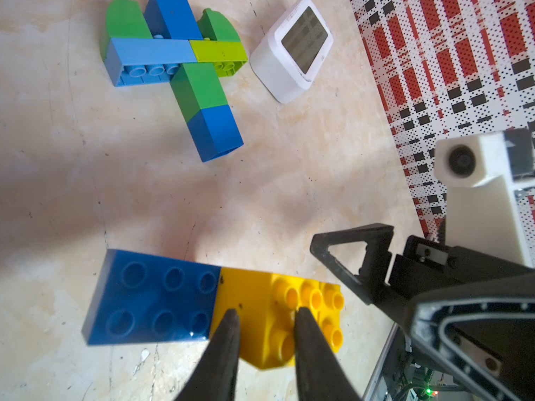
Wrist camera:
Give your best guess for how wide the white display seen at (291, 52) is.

7.5 centimetres

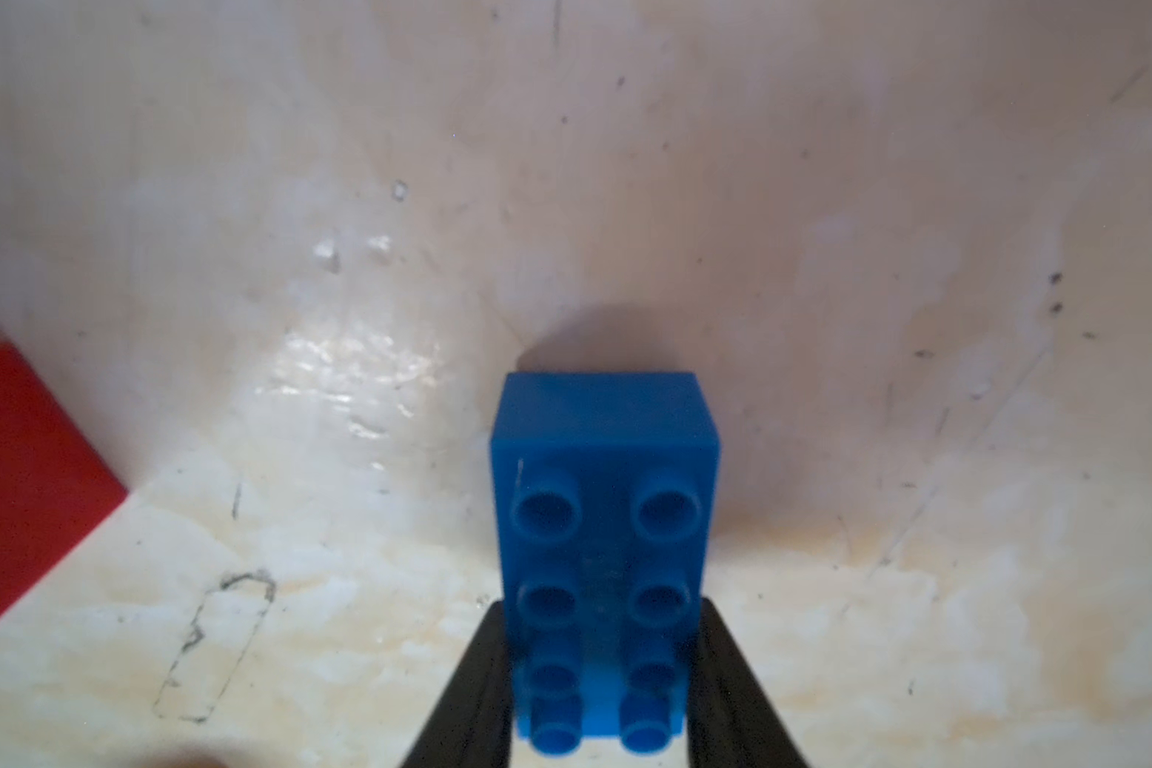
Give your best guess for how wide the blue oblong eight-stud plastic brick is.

3.1 centimetres

